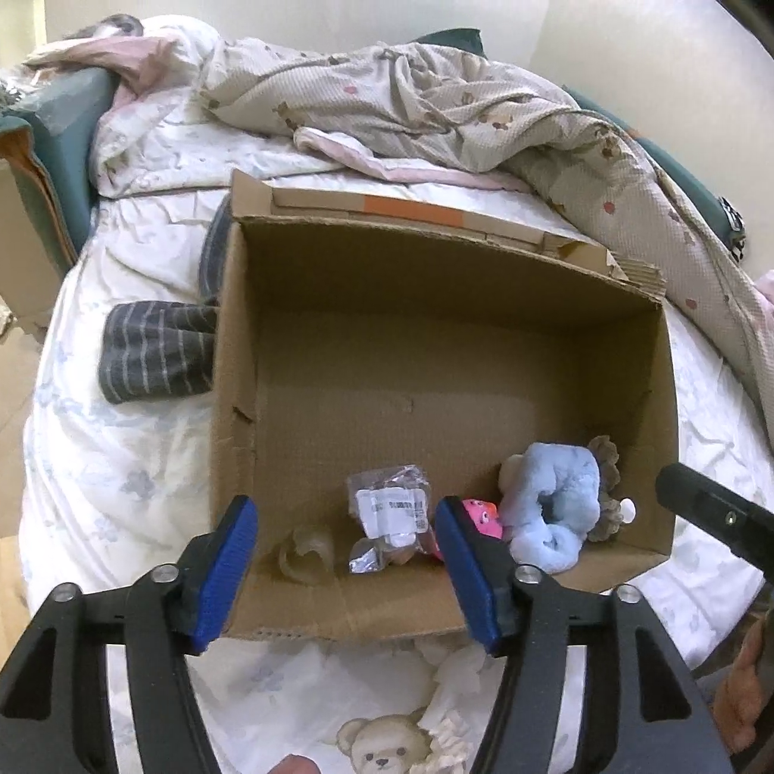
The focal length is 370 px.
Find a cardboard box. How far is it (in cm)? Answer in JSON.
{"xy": [381, 340], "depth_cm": 25.4}
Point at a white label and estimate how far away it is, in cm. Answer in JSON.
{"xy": [395, 509], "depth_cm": 21.6}
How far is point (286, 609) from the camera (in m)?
0.152
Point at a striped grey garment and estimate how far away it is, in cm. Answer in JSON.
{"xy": [156, 345], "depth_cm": 25.7}
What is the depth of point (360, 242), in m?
0.165
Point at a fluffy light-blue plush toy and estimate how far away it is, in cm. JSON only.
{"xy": [550, 509], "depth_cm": 21.4}
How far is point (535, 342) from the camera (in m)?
0.272
